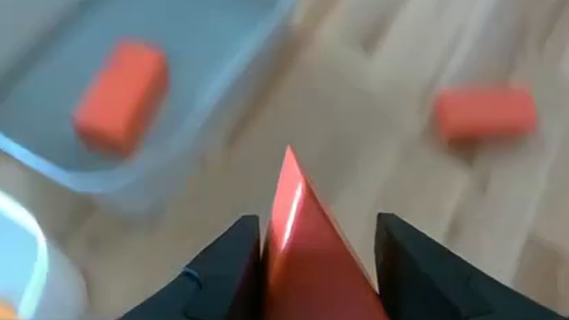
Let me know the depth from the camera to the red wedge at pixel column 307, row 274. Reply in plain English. Roughly 8.4 cm from the viewpoint.
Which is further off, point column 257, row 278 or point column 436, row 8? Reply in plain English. Point column 436, row 8.
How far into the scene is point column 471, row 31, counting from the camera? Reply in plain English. Estimated at 32.1 cm.
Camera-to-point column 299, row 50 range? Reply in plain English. Roughly 30.0 cm from the viewpoint.
